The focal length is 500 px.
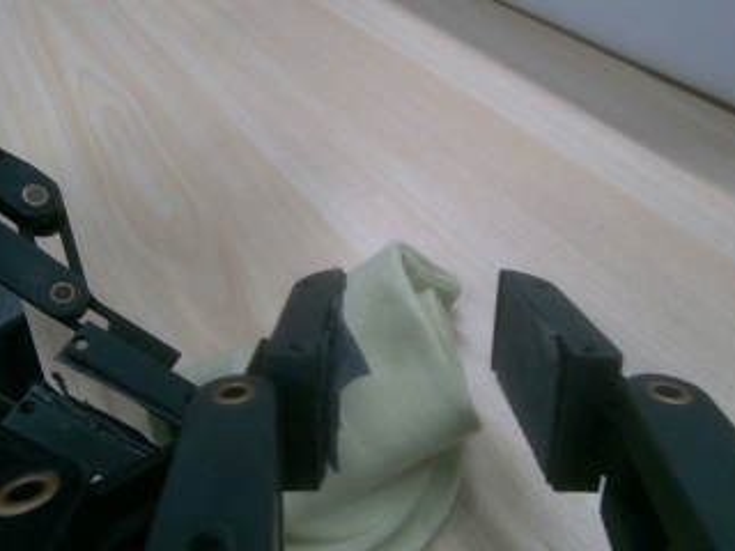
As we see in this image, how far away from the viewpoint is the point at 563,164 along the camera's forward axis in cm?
17.6

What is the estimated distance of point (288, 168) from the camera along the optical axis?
20.1 centimetres

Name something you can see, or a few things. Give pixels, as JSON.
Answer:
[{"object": "cloth", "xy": [393, 379]}]

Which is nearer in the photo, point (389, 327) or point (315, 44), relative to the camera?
point (389, 327)

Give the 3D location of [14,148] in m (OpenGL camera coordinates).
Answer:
(-0.172, 0.062, -0.243)

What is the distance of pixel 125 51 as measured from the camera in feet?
0.898

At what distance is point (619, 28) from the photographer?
0.606ft

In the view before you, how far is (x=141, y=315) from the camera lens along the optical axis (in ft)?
0.573

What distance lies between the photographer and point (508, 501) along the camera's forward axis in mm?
122

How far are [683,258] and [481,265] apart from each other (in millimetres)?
60

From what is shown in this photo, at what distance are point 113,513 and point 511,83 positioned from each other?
20.1 cm

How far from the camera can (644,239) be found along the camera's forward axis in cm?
15.4

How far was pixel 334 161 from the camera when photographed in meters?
0.198

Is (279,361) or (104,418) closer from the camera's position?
(279,361)

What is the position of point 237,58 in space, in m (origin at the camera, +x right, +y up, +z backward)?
(-0.065, 0.109, -0.250)

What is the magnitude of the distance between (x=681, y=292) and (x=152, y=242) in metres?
0.181

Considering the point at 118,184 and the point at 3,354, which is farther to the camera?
the point at 3,354
